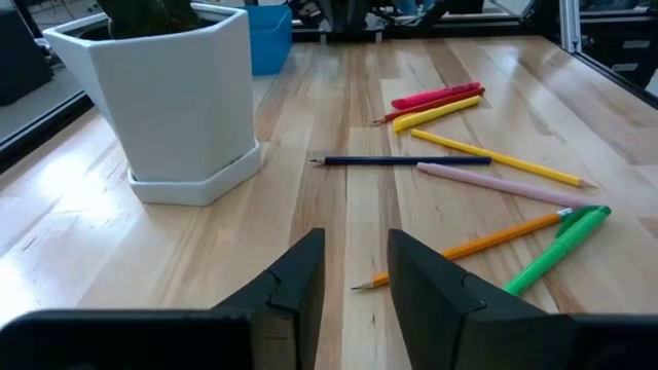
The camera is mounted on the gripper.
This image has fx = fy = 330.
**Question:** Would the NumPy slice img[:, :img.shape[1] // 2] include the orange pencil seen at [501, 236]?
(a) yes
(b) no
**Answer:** b

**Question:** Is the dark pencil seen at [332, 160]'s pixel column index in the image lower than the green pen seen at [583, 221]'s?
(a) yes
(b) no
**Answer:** a

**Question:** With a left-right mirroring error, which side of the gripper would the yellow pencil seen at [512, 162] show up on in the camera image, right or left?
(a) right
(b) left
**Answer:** b

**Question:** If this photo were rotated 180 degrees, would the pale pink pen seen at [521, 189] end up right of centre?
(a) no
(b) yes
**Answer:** a

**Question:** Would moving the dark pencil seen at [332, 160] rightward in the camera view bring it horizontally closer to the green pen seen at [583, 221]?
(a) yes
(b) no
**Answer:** a

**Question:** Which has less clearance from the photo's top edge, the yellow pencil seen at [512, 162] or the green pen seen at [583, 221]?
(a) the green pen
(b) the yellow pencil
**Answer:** b

